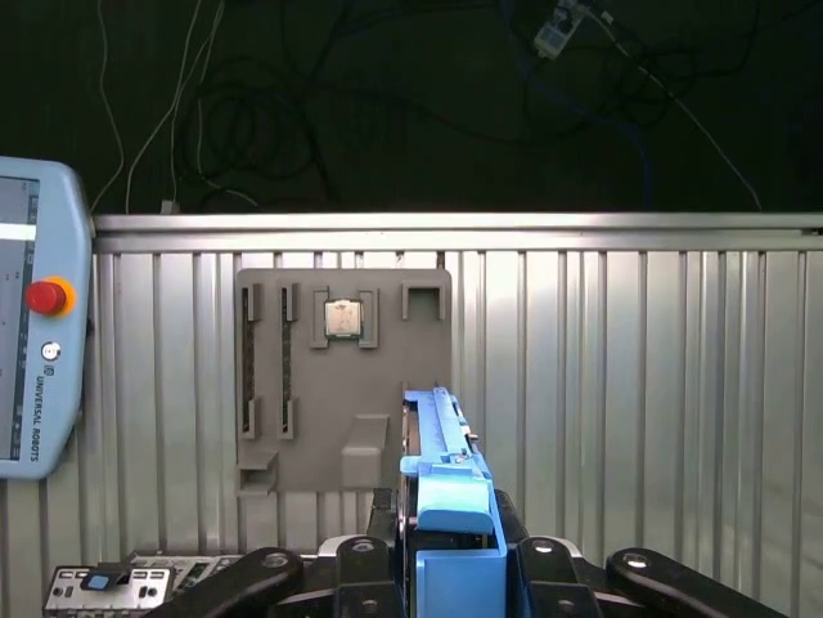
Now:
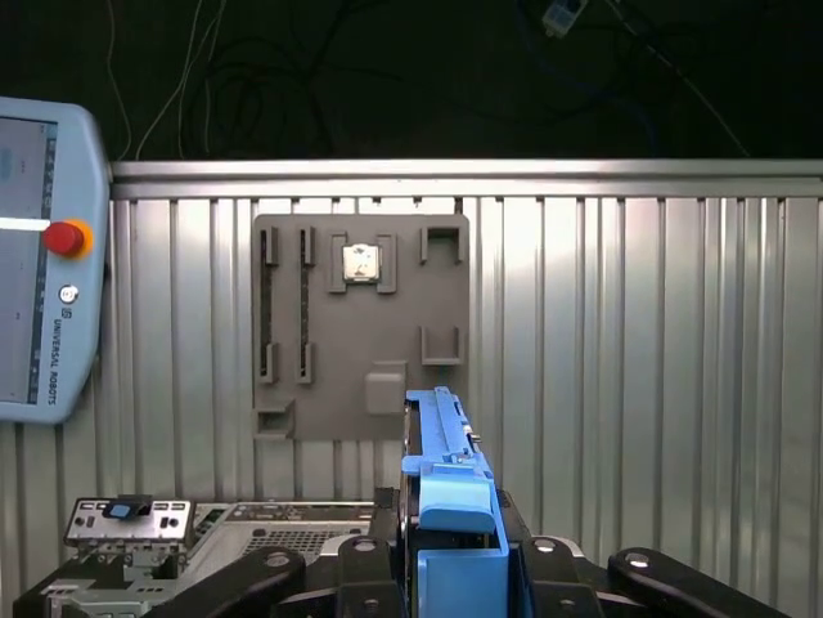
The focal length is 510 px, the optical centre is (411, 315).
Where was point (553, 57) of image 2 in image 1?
[545, 78]
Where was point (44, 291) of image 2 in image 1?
[26, 348]
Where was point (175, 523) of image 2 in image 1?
[153, 592]
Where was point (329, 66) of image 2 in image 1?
[322, 87]
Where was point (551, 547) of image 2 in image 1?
on the gripper
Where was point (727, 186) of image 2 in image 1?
[708, 239]
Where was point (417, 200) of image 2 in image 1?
[399, 254]
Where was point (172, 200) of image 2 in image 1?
[155, 253]
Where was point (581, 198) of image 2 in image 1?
[563, 252]
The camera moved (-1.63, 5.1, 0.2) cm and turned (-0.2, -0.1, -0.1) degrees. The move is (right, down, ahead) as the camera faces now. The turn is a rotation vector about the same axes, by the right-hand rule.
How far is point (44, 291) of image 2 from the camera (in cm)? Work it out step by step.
Match in image 1: (26, 348)
Lens distortion: small
With the camera's turn undone = (26, 348) rotated by (0.2, 0.1, 0.1) degrees = (27, 346)
Disparity in y = 346 - 291 = 55 px
Pixels from centre = 346 - 315 = 31 px
Depth = (focal length · move down - pixels from centre · move ahead) / disparity = (510 · 5.1 - 31 · 0.2) / 55 = (2601 - 6.2) / 55 = 2594.8 / 55 = 47.2 cm
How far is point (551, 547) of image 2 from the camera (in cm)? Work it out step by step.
Match in image 1: it moves with the camera, so can't triangulate
Depth ≈ 11.3 cm
